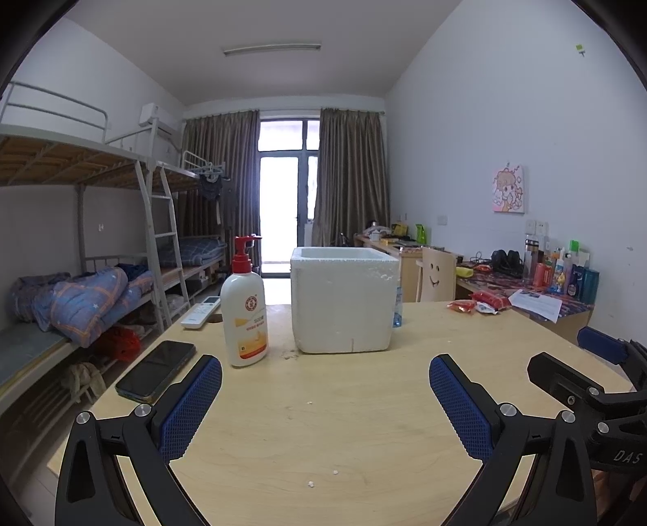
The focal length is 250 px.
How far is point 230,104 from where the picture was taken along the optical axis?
11.099 ft

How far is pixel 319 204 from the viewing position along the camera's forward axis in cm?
369.4

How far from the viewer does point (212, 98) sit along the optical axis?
326.8 centimetres

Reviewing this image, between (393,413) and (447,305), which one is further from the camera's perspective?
(447,305)

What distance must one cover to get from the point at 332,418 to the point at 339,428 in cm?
1.9

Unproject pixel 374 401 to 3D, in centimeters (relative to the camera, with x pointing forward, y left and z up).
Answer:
(28.4, -6.6, -17.7)

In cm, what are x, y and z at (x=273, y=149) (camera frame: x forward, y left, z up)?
(369.2, 79.7, 182.9)

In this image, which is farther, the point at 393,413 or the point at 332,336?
the point at 332,336

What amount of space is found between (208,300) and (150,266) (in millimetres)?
1421

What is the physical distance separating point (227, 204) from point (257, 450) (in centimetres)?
358.3

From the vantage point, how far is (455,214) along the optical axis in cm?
189.8

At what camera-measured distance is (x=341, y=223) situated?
12.218ft

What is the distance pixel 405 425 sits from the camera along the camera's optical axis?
23.5 cm

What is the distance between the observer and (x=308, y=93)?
3469 mm

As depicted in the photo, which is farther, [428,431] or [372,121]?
[372,121]

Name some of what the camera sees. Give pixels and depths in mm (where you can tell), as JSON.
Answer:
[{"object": "rough white foam box", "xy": [343, 301], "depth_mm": 389}, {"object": "glossy plastic lotion bottle", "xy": [244, 313], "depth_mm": 345}, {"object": "glass-smooth black phone", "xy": [157, 370]}]

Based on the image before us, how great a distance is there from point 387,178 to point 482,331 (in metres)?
3.584

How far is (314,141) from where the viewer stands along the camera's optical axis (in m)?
3.706
